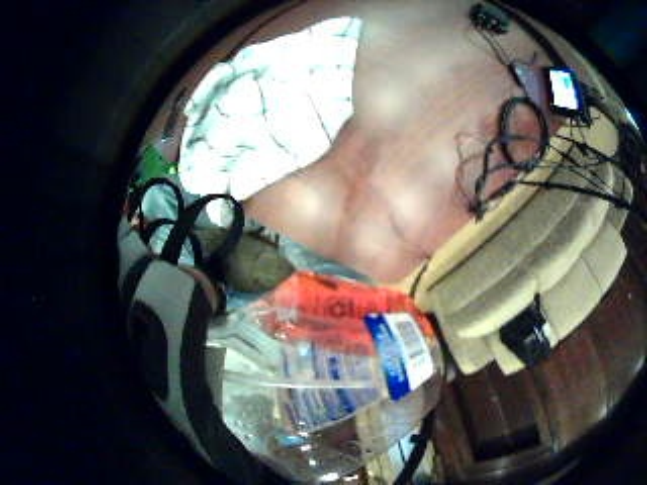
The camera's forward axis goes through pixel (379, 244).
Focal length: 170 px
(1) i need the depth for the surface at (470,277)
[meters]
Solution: ~0.929 meters
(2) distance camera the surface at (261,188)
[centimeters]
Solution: ~20.8 centimeters
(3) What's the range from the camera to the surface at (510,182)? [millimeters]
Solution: ~268 millimeters
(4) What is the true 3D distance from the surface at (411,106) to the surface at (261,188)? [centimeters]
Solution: ~25.4 centimeters
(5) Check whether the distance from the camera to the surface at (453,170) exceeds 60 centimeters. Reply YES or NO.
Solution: NO
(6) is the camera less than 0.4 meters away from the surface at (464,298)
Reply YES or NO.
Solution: NO
